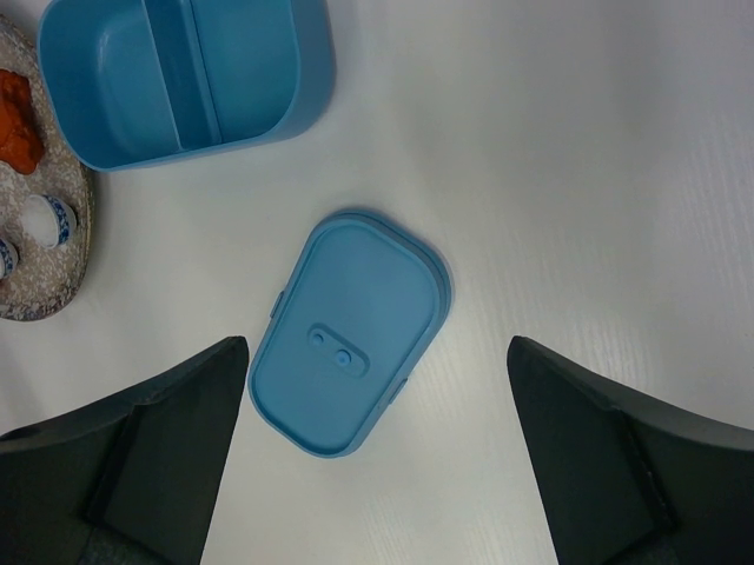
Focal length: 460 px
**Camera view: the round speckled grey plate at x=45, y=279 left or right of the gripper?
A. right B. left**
B. left

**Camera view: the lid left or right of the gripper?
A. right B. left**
B. left

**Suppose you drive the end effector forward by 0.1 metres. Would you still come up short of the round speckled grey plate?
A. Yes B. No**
A. Yes

